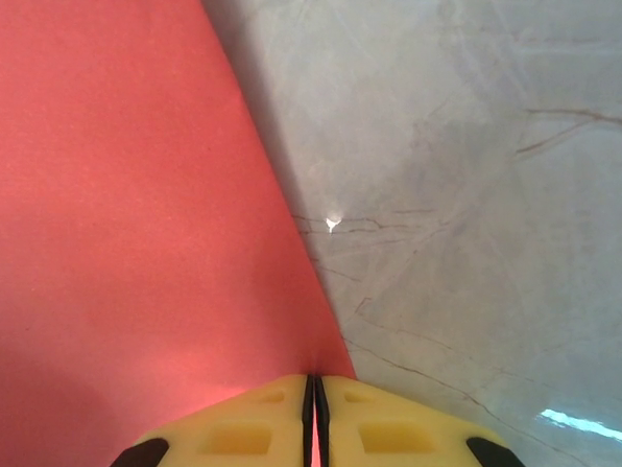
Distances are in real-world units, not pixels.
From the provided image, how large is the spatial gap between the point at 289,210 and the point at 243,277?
1.7 centimetres

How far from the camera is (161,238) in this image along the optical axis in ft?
0.26

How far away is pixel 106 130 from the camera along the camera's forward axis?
7.1cm

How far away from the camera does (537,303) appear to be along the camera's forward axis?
0.198 ft

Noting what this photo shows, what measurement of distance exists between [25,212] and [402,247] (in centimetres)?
7.4

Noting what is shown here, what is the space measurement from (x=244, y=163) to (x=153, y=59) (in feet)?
0.07

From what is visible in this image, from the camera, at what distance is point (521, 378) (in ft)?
0.22

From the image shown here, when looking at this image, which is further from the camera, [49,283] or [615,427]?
[49,283]

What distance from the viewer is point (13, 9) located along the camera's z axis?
65 mm

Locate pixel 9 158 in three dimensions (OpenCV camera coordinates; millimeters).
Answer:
(-57, -14, 77)

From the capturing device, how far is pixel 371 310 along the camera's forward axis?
0.07m

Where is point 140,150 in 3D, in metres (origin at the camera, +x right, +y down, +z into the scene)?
(-0.030, -0.014, 0.072)

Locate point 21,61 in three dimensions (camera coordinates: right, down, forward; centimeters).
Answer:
(-4.8, -2.9, 6.8)

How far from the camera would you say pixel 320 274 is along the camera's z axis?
0.08 meters

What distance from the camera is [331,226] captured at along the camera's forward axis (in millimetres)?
71

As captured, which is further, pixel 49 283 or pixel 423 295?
pixel 49 283

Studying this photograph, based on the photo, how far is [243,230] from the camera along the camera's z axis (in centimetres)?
7.5

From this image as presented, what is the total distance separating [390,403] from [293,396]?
0.059ft

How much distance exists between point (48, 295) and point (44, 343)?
16 mm

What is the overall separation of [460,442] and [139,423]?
8.3 centimetres
